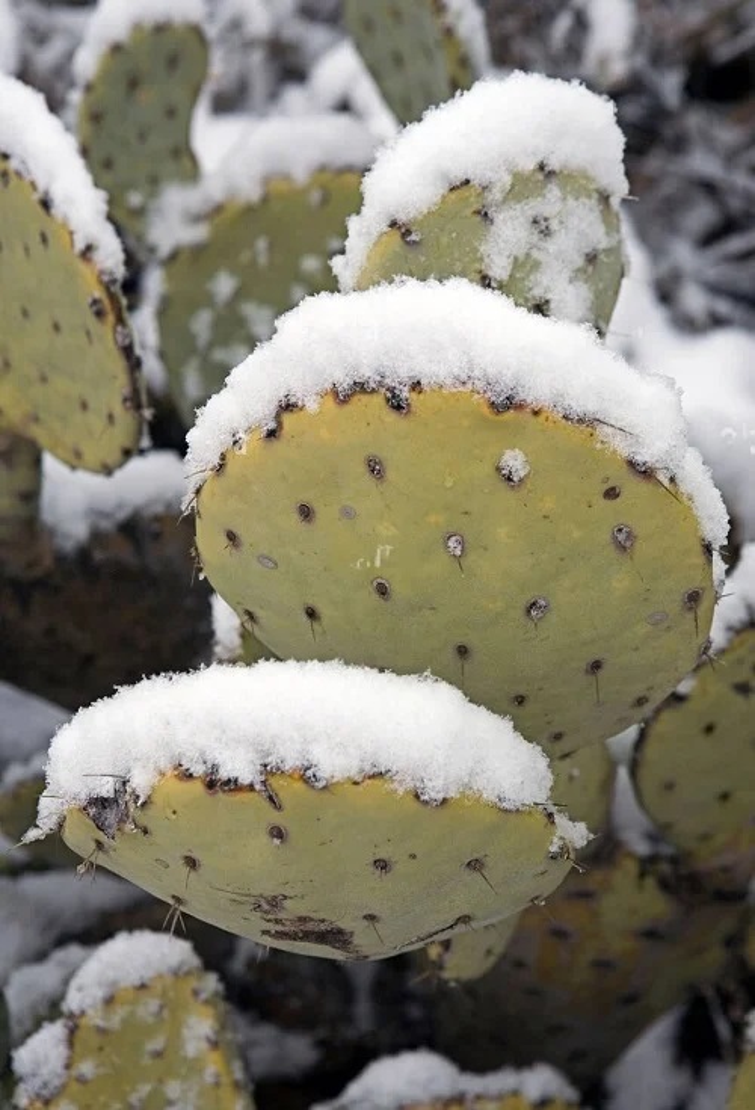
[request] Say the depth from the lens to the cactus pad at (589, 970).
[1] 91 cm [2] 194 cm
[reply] 1
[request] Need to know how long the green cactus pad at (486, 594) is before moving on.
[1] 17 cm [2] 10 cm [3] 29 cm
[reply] 1
